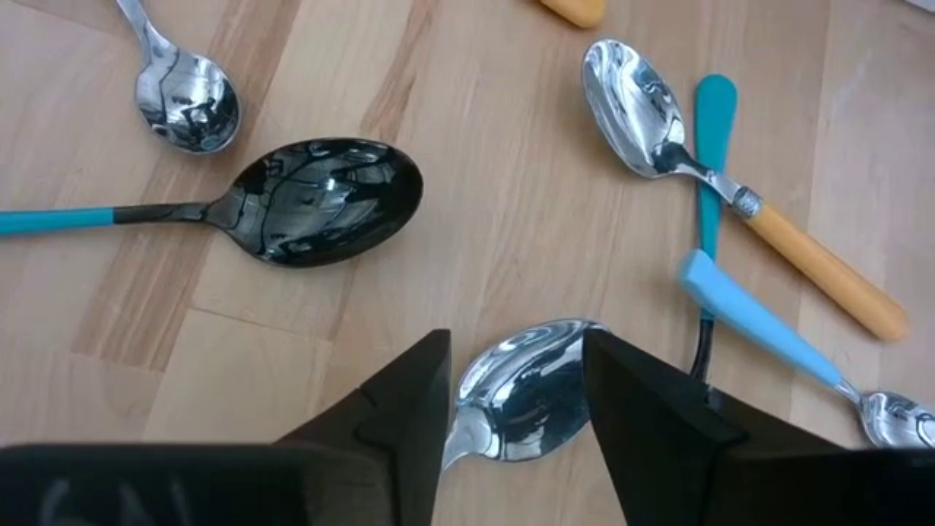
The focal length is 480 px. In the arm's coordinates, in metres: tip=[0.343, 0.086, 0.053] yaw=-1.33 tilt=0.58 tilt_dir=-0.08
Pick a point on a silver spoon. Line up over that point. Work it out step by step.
Silver spoon: pixel (522, 387)
Going straight down, the gripper lands at: (465, 349)
Gap right in the image ≈ 0.015 m
Gap up in the image ≈ -0.013 m
Image right, in the arm's axes = (cos(yaw), sin(yaw)) = (cos(-1.33), sin(-1.33)) = (0.238, -0.971)
Image up, in the arm's axes = (-sin(yaw), cos(yaw)) = (0.971, 0.238)
Move = gap right × image right + gap up × image up = 0.015 × (0.238, -0.971) + (-0.013) × (0.971, 0.238) = (-0.009, -0.018) m
New position = tip + move = (0.343, 0.086) + (-0.009, -0.018) = (0.334, 0.068) m
Distance to move = √((-0.009)² + (-0.018)²) = 0.02012 m
Lined up to begin with (within 0.02 m)? 0.02012 ≥ 0.02, so no
